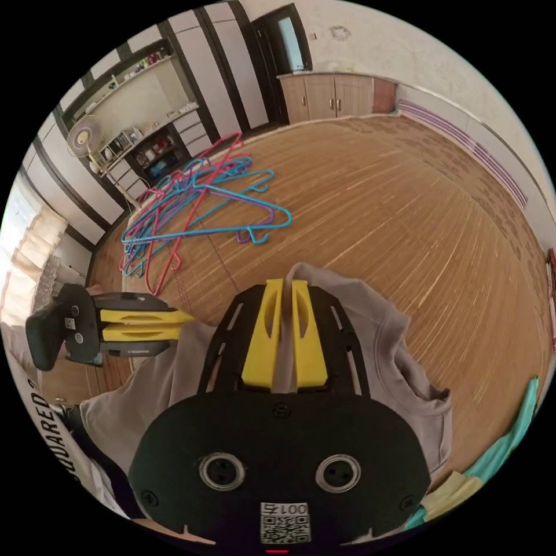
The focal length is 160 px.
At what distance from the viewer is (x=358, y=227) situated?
0.860 feet

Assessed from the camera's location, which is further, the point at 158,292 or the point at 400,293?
the point at 158,292

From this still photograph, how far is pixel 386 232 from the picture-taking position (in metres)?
0.250

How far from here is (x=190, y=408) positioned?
42mm

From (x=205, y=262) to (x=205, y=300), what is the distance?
0.251 feet

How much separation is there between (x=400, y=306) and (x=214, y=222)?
381 millimetres

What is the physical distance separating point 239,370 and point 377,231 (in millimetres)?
302

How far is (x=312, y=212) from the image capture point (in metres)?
0.289

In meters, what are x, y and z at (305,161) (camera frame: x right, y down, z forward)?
(0.070, -0.336, 0.372)

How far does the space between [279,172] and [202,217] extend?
223 mm

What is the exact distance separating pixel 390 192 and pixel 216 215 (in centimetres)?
40.5

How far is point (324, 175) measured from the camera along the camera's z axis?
1.099 feet

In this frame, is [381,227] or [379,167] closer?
[381,227]

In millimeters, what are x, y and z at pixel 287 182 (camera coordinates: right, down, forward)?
(18, -240, 341)

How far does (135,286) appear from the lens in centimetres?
31.3

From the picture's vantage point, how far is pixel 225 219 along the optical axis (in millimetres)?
321

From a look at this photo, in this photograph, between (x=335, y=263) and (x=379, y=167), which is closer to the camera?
(x=335, y=263)

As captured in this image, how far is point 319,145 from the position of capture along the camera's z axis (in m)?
0.415

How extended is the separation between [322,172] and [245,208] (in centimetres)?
21.2

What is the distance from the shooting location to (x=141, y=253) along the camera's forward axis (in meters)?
0.349

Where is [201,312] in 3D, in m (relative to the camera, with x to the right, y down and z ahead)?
(-0.129, 0.046, 0.248)
